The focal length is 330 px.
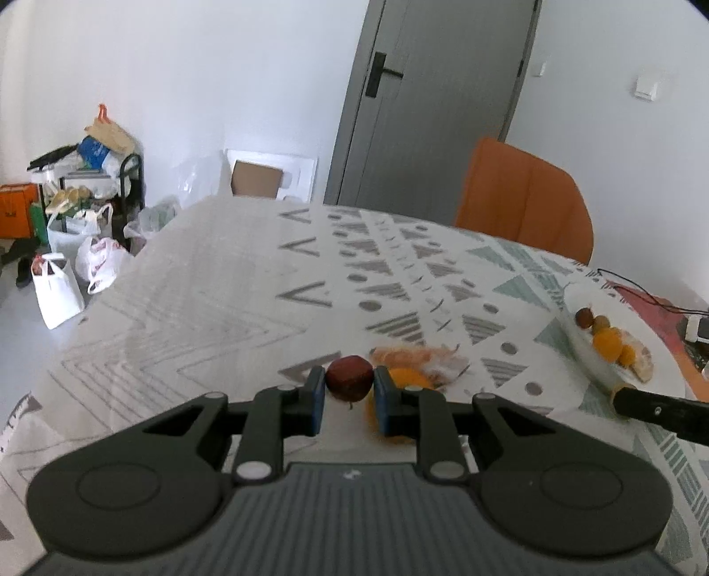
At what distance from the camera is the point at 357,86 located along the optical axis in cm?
134.0

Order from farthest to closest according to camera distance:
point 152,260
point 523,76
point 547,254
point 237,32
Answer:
1. point 523,76
2. point 237,32
3. point 547,254
4. point 152,260

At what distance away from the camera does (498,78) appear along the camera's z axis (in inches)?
52.95

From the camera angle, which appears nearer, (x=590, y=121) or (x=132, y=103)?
(x=590, y=121)

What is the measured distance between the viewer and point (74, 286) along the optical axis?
964 mm

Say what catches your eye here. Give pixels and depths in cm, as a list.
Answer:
- white walls (222, 80): 124.2 cm
- table (213, 310): 23.4 cm

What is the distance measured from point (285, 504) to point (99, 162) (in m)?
1.742

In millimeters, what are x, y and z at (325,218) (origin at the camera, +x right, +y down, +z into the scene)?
(-35, -100, 416)

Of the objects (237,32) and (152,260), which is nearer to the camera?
(152,260)

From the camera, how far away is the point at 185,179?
52.31 inches

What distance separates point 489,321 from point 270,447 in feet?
0.904

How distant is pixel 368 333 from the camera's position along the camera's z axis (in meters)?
0.250

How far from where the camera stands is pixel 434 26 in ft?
3.852

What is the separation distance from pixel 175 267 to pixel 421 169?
5.212 feet

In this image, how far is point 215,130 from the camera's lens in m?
1.383

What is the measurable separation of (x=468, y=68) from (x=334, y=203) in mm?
1031

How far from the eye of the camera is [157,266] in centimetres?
26.1

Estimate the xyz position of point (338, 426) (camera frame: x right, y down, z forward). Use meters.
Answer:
(-0.008, 0.075, 0.181)
